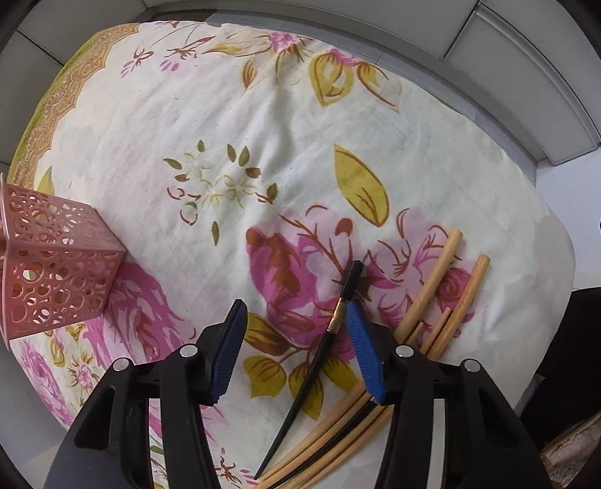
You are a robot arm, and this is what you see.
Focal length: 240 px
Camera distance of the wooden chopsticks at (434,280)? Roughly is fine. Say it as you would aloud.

one hundred twenty-three millimetres

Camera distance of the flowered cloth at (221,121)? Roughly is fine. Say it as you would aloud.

one hundred thirty-nine millimetres

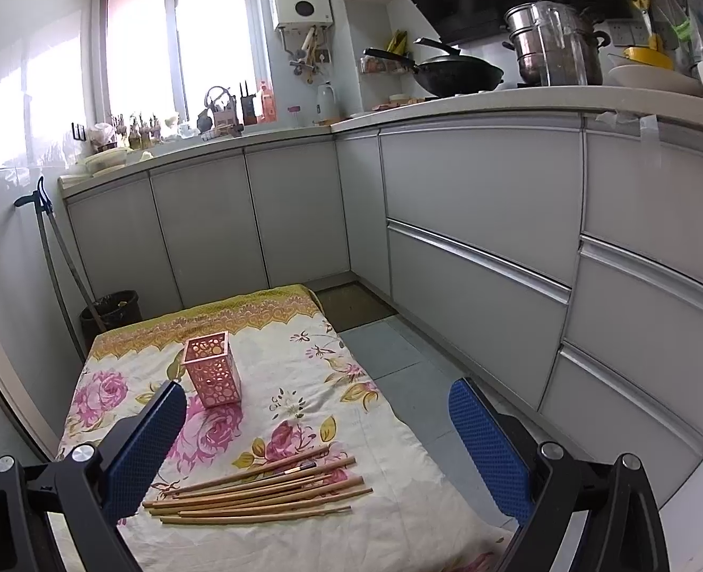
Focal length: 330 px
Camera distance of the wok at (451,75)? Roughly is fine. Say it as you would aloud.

eight hundred seventy millimetres

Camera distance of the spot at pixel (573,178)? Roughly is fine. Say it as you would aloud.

four hundred sixty-four millimetres

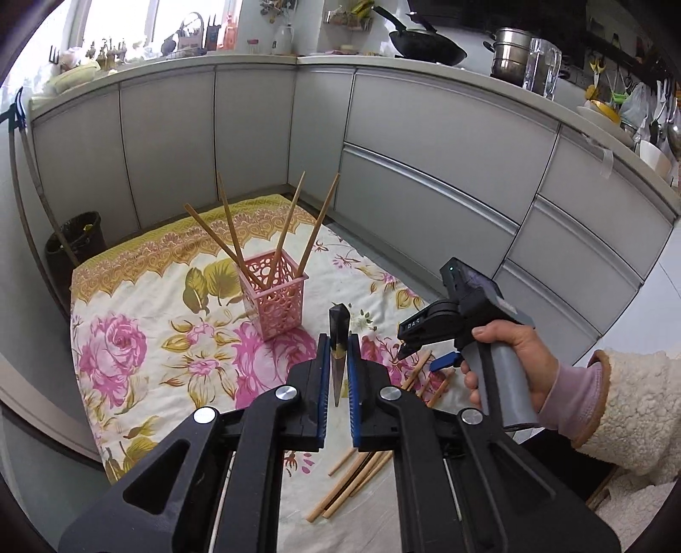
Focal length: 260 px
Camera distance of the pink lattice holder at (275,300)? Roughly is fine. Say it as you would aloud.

three hundred twenty-nine millimetres

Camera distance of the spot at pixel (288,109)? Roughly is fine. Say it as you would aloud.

one thousand seventy millimetres

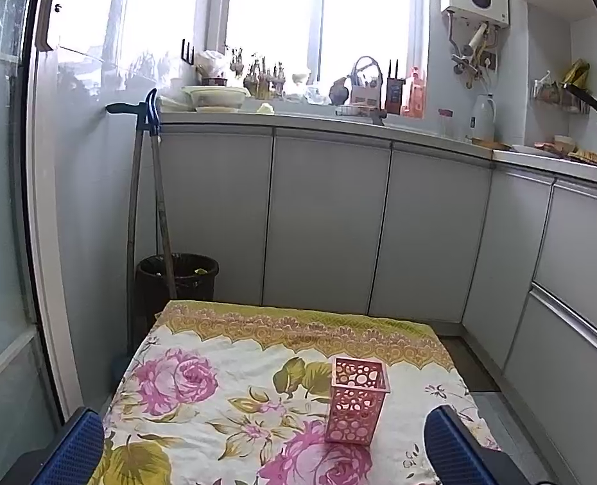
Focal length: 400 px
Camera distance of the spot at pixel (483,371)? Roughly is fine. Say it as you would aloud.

one thousand three hundred eight millimetres

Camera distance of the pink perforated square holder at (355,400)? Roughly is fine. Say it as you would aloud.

four hundred seventy-nine millimetres

